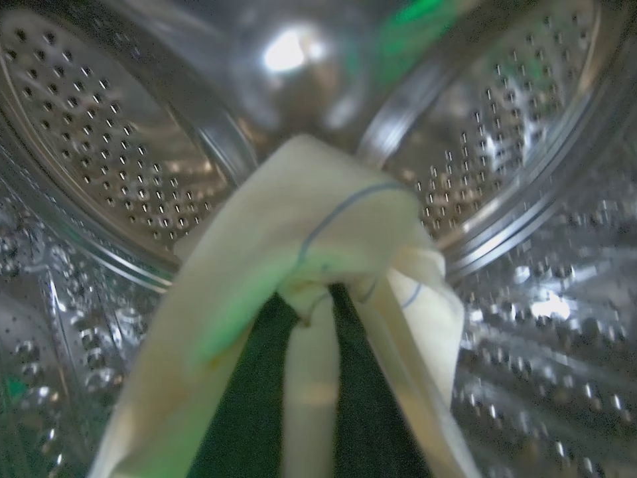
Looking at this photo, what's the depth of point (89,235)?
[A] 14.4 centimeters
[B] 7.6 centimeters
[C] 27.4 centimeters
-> C
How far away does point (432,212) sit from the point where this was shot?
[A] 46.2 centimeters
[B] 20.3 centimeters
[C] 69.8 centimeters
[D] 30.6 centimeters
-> D
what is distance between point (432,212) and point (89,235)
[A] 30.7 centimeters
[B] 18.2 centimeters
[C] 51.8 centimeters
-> A
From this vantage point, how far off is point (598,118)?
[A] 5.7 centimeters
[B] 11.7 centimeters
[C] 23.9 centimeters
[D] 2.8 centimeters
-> C
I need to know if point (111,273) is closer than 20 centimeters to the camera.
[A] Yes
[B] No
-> B
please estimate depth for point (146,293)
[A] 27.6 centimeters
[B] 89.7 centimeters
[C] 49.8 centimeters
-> A
